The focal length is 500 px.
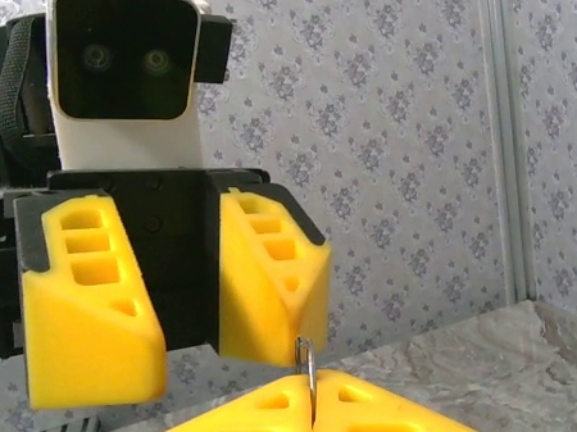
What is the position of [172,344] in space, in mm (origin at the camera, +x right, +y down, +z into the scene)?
(-43, 47, 187)

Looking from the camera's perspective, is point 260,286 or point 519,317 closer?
point 260,286

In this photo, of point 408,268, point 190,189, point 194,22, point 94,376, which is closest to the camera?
point 94,376

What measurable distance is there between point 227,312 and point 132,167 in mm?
62

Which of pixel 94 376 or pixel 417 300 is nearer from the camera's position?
pixel 94 376

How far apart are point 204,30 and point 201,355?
66.6 centimetres

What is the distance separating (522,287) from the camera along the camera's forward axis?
869mm

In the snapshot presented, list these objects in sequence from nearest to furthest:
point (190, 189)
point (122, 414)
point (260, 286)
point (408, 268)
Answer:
point (260, 286)
point (190, 189)
point (122, 414)
point (408, 268)

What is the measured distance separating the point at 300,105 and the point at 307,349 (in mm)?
651

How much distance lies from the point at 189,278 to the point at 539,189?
754mm

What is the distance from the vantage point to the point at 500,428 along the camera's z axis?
0.552m

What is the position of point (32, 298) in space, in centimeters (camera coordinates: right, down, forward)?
(-5.7, 1.8, 11.3)

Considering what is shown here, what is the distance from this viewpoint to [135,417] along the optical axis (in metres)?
0.752

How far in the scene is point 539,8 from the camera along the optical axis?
708 mm

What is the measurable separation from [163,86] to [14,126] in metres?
0.109

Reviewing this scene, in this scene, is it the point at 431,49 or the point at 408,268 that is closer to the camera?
the point at 431,49

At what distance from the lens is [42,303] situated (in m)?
0.112

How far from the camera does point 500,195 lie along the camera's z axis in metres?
0.843

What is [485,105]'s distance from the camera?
81.2cm

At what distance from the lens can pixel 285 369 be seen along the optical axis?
807 millimetres

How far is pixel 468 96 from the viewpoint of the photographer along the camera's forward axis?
803mm

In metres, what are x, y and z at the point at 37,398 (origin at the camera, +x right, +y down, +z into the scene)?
(-0.057, 0.041, 0.116)
